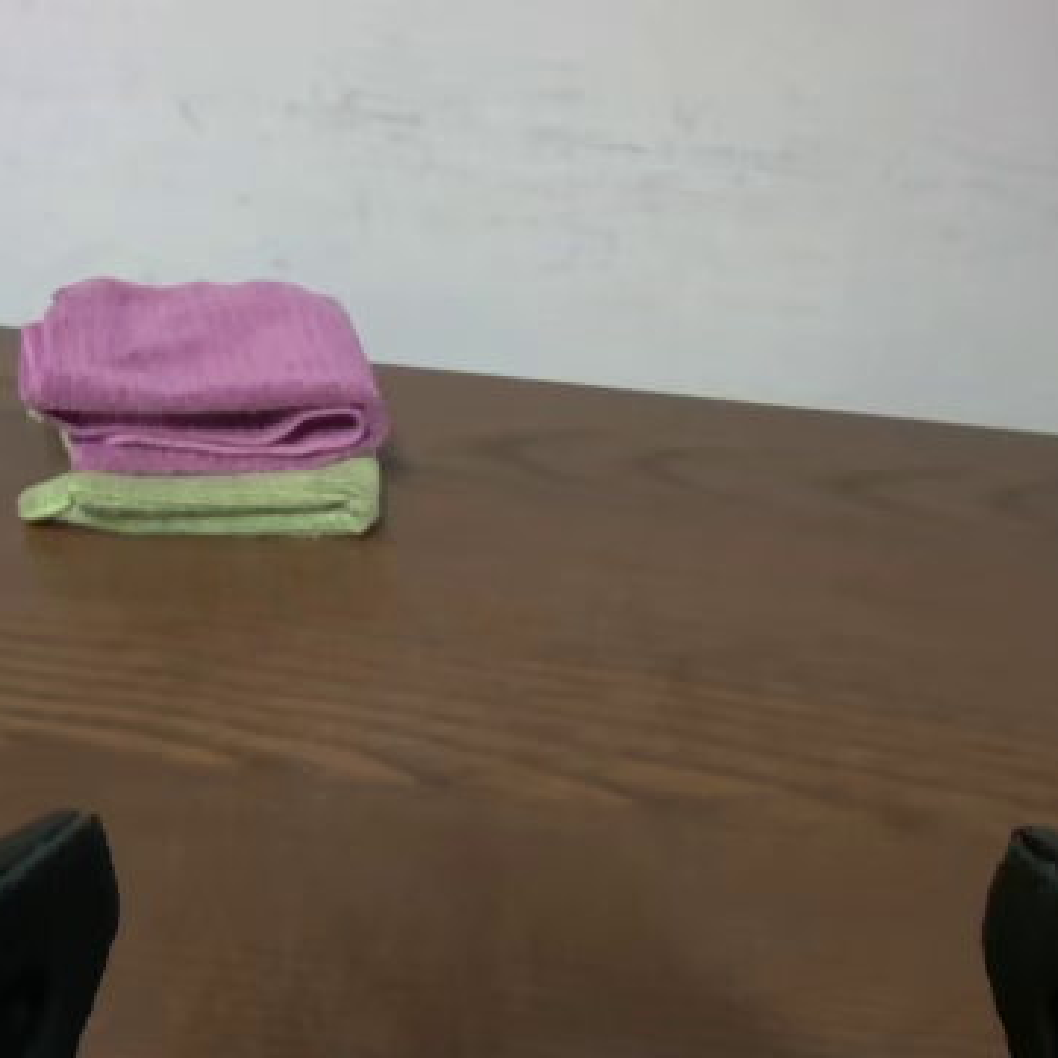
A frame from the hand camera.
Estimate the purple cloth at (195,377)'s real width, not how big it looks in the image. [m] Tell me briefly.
Roughly 0.152 m.
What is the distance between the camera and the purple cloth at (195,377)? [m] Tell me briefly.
Roughly 0.431 m.
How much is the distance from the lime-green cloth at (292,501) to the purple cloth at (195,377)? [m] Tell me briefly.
The distance is about 0.070 m.
